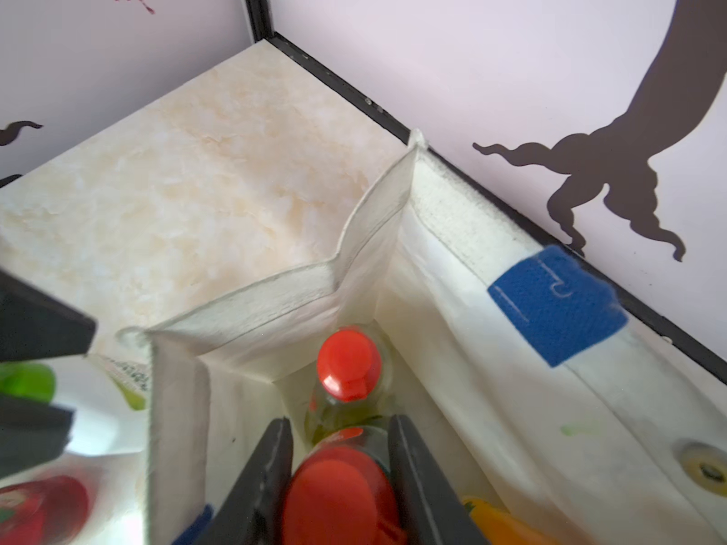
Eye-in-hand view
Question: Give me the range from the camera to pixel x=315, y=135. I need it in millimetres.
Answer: 453

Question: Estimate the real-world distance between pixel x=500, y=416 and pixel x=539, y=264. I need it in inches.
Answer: 4.5

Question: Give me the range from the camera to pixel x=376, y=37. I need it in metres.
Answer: 0.435

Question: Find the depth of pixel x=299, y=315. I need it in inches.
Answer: 6.4

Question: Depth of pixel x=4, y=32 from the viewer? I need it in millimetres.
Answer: 337

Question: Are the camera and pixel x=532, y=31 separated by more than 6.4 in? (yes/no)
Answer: Yes

